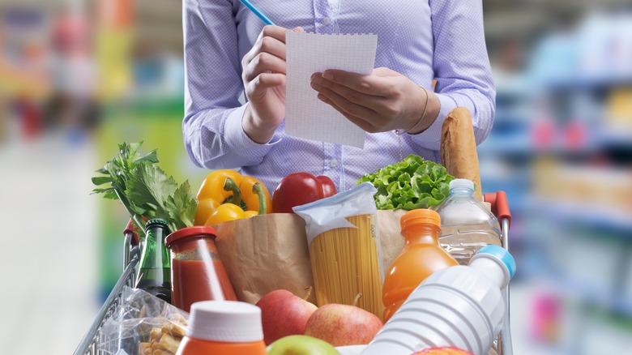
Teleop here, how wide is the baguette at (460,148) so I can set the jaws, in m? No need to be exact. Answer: ~0.06 meters
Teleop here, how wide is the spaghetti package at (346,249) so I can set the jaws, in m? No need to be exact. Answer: ~0.11 meters
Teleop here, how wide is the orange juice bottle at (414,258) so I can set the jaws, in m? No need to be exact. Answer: ~0.08 meters
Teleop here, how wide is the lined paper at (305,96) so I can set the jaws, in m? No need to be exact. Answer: ~0.14 meters
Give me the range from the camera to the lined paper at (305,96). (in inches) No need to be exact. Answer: ~72 inches
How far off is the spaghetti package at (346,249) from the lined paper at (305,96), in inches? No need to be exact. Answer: ~14 inches
